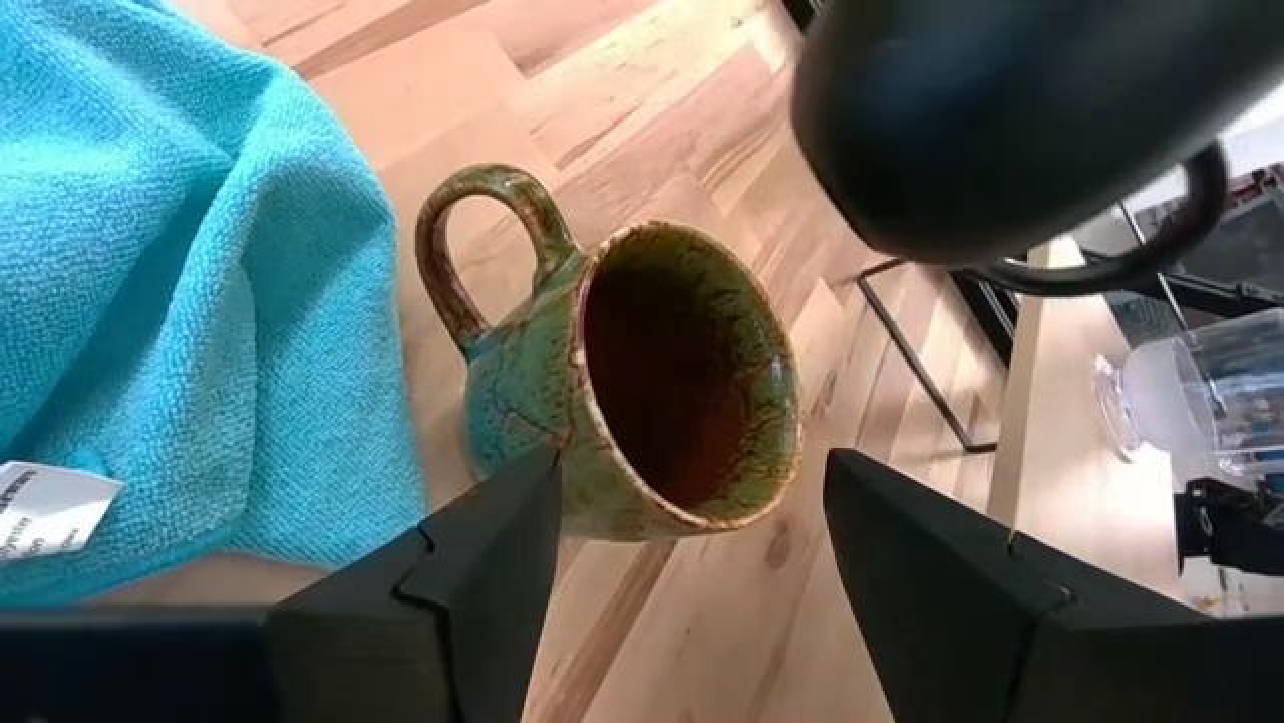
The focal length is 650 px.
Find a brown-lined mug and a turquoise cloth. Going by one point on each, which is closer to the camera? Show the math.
Brown-lined mug: pixel (630, 370), depth ≈ 27.3 cm
Turquoise cloth: pixel (203, 382), depth ≈ 18.3 cm
Compare the depths: 18.3 < 27.3
Answer: turquoise cloth
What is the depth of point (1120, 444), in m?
0.380
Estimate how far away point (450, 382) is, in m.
0.274
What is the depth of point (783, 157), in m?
0.503
